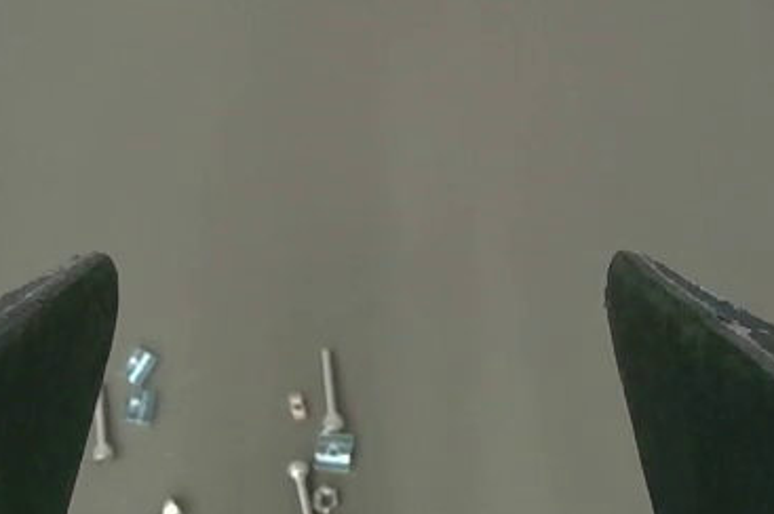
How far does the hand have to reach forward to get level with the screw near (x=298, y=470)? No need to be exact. 0.08 meters along the approach axis.
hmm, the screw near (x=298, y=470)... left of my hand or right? Pretty sure it's left.
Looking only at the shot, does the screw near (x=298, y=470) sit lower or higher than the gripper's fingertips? In the shot, the screw near (x=298, y=470) appears lower than the gripper's fingertips.
